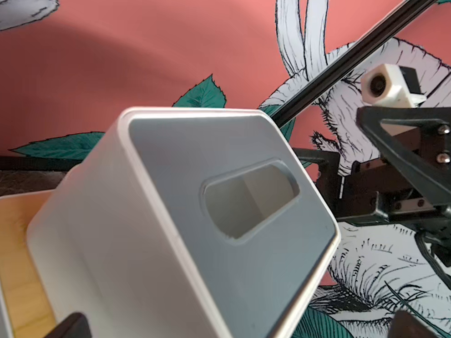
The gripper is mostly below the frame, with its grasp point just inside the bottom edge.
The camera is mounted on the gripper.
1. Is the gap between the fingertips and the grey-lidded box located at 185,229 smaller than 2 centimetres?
no
